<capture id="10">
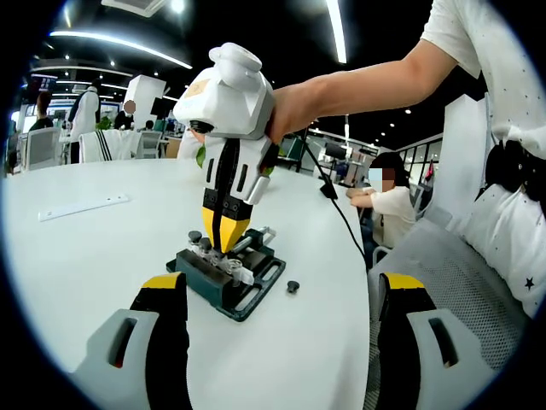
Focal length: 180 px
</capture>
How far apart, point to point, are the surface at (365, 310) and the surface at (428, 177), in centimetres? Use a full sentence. Taking depth into account, the surface at (365, 310) and the surface at (428, 177) are 296 cm apart.
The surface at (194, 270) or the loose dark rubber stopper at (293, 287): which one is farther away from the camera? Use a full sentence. From the camera's viewpoint, the farther of the surface at (194, 270) and the loose dark rubber stopper at (293, 287) is the loose dark rubber stopper at (293, 287).
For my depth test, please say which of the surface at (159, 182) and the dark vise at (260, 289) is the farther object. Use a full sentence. Of the surface at (159, 182) and the dark vise at (260, 289), the more remote from the camera is the surface at (159, 182).
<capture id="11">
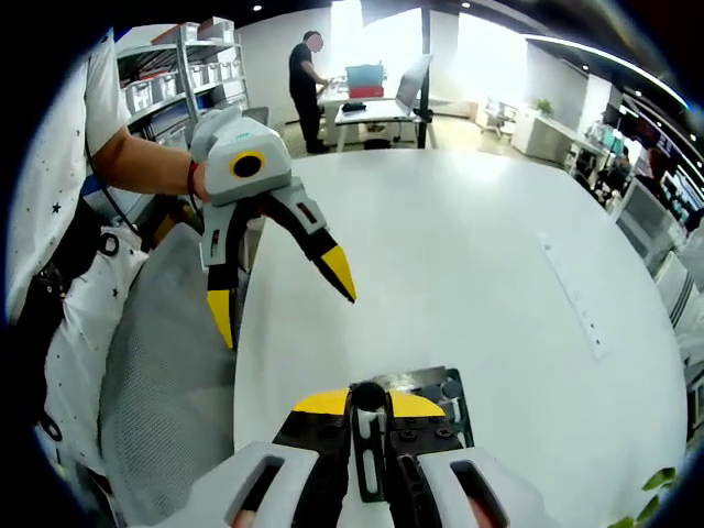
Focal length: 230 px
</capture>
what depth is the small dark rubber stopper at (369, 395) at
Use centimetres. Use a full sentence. The small dark rubber stopper at (369, 395) has a depth from the camera of 11 cm.
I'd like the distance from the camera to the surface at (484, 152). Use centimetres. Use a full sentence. Looking through the camera, the surface at (484, 152) is about 238 cm away.
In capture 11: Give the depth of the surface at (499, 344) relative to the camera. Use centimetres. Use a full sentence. The camera depth at the surface at (499, 344) is 28 cm.
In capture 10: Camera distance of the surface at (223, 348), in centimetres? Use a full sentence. The camera sees the surface at (223, 348) at a depth of 13 cm.
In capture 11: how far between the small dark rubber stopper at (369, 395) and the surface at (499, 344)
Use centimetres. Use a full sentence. The straight-line distance between the small dark rubber stopper at (369, 395) and the surface at (499, 344) is 26 cm.
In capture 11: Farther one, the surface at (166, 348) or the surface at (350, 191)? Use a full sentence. Comparing the surface at (166, 348) with the surface at (350, 191), the object at greater depth is the surface at (350, 191).
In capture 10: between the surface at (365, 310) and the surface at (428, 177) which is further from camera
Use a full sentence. Of the two, the surface at (365, 310) and the surface at (428, 177), the farther is the surface at (428, 177).
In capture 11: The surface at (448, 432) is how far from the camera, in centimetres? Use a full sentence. From the lens, the surface at (448, 432) is about 6 cm away.
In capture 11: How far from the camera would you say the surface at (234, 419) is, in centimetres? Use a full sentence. The camera is separated from the surface at (234, 419) by 23 cm.
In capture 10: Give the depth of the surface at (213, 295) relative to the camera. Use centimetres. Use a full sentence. From the lens, the surface at (213, 295) is about 18 cm away.
